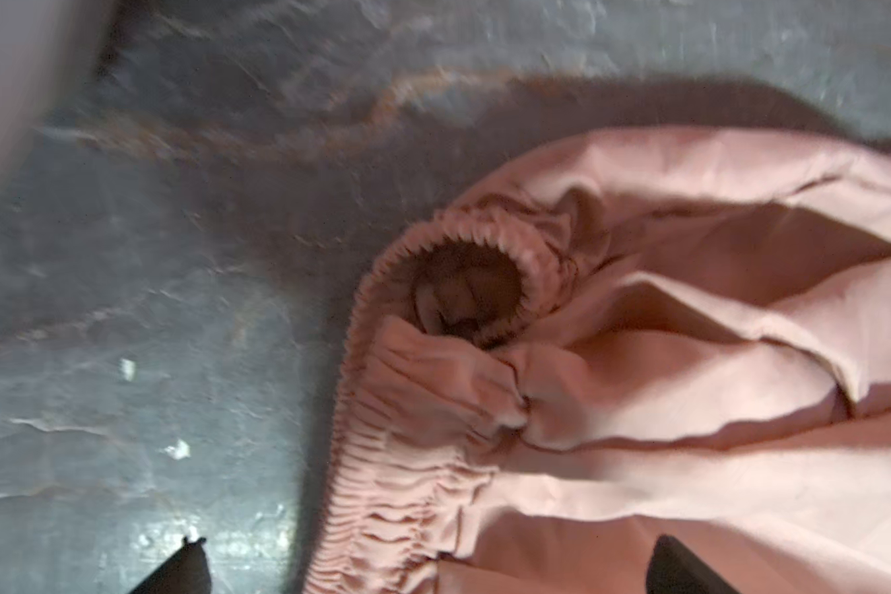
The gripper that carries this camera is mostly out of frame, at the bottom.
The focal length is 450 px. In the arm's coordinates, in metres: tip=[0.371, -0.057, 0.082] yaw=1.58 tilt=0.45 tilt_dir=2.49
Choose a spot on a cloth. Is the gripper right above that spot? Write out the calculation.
Cloth: pixel (731, 341)
Going straight down, the gripper lands at: (391, 488)
Gap right in the image ≈ 0.085 m
Gap up in the image ≈ 0.040 m
Image right, in the arm's axes = (cos(yaw), sin(yaw)) = (cos(1.58), sin(1.58)) = (-0.009, 1.000)
Image up, in the arm's axes = (-sin(yaw), cos(yaw)) = (-1.000, -0.009)
Move = gap right · image right + gap up · image up = 0.085 · (-0.009, 1.000) + 0.040 · (-1.000, -0.009) = (-0.041, 0.085) m
New position = tip + move = (0.371, -0.057) + (-0.041, 0.085) = (0.330, 0.028) m
Distance to move = √((-0.041)² + 0.085²) = 0.094 m
Lined up (within 0.02 m)? 0.094 ≥ 0.02, so no
